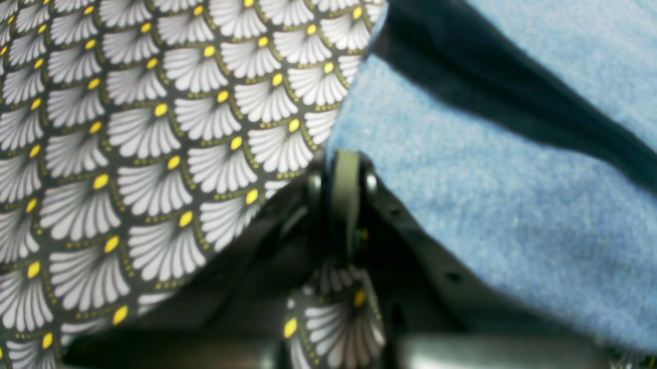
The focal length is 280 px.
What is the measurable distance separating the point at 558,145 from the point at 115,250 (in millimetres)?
200

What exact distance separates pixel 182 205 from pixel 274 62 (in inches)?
3.35

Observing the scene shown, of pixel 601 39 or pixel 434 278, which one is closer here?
pixel 434 278

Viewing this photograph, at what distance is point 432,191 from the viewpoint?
12.2cm

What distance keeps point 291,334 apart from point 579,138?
15.7cm

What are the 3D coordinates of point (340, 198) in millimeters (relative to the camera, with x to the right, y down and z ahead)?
(2, 4, 99)

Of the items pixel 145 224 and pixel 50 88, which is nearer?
pixel 145 224

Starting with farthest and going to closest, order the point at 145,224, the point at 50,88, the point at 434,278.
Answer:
the point at 50,88 > the point at 145,224 > the point at 434,278

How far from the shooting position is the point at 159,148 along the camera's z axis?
0.12 meters

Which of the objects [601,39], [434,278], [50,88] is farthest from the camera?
[601,39]

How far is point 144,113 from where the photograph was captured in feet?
0.43

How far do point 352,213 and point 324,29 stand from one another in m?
0.11

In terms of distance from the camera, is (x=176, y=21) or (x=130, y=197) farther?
(x=176, y=21)

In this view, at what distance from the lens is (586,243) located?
4.52 inches

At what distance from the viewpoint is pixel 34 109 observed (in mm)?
129

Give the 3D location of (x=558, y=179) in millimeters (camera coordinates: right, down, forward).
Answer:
(101, -3, 125)

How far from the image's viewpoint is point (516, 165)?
128mm

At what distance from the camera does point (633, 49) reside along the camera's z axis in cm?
15.8

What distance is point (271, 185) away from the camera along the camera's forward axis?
12.2 cm

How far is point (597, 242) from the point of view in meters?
0.11

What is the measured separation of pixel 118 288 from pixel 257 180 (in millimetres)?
66

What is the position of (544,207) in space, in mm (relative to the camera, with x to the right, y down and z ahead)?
(92, 9, 120)
